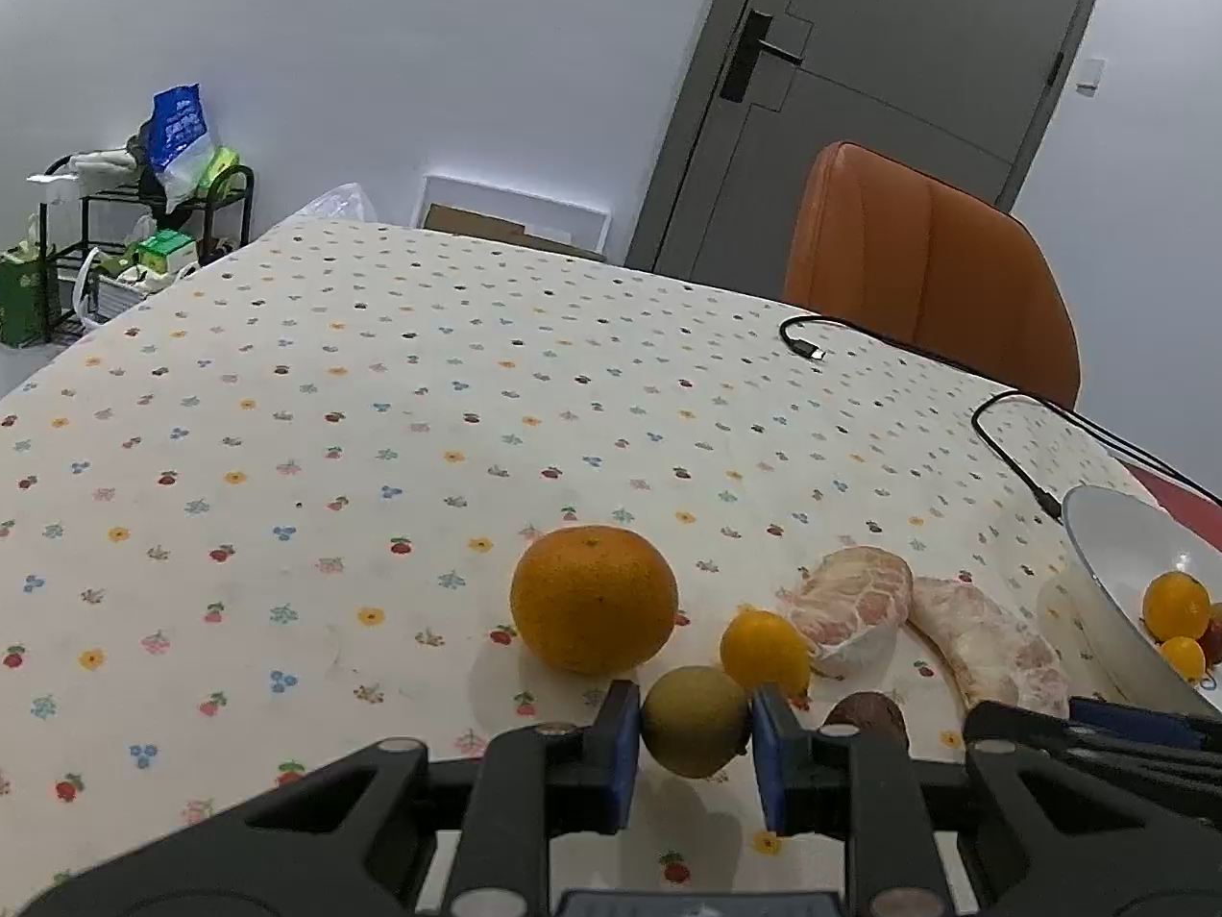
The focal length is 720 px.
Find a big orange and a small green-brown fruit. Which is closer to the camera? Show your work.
Big orange: pixel (594, 600), depth: about 17.4 cm
Small green-brown fruit: pixel (695, 717), depth: about 14.1 cm
Depths: 14.1 < 17.4
Answer: small green-brown fruit
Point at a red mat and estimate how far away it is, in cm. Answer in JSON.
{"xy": [1216, 513], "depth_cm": 58.8}
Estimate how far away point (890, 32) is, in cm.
136.6
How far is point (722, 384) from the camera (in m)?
0.384
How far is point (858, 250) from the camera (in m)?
0.627
